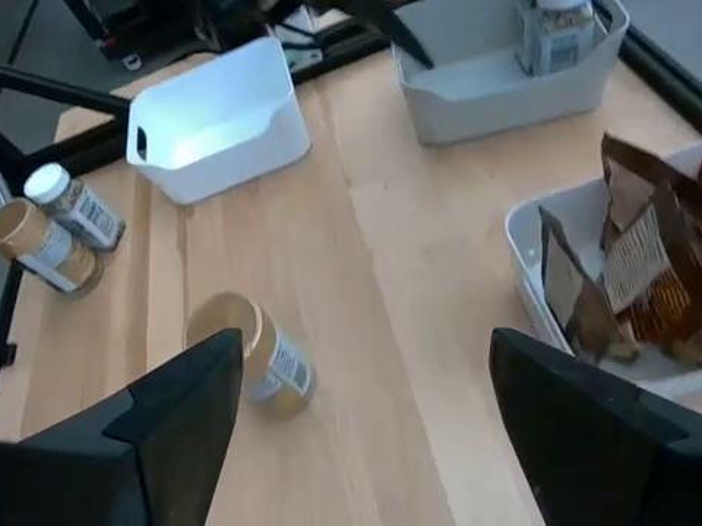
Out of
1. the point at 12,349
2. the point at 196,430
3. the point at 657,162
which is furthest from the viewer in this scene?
the point at 12,349

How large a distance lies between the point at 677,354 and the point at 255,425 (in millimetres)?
300

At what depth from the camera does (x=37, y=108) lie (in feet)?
8.59

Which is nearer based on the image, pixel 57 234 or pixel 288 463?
pixel 288 463

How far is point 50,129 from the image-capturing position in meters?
2.43

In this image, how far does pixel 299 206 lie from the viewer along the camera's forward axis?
0.50 meters

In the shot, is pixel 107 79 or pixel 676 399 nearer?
pixel 676 399

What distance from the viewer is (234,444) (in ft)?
1.23

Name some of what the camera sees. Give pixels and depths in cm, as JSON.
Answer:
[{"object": "white-topped jar", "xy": [552, 27], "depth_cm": 41.8}]

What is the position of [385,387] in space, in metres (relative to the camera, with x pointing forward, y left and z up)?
(0.370, -0.026, -0.097)

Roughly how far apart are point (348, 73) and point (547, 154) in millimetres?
279

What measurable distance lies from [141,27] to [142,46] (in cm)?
10.0

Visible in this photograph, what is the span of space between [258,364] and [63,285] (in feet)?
1.05

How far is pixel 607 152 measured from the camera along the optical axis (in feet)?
0.97

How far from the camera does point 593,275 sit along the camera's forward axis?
367 millimetres

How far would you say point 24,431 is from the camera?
1.424 ft

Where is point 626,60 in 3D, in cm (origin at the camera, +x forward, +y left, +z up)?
(47.9, -27.0, 19.9)

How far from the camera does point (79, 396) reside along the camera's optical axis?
0.44m
